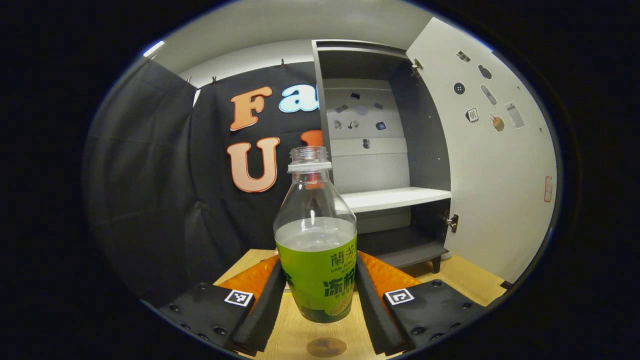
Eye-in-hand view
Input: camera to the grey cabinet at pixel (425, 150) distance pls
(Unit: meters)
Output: Roughly 0.491 m from the viewpoint.
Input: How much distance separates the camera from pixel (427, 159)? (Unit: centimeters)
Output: 48.7 cm from the camera.
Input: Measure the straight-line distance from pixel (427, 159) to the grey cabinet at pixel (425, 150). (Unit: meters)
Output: 0.038 m or so.
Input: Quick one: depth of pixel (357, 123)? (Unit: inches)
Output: Depth: 26.0 in.
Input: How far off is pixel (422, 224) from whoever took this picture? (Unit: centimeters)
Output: About 51.9 cm.
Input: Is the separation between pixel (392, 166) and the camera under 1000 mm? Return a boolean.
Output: True
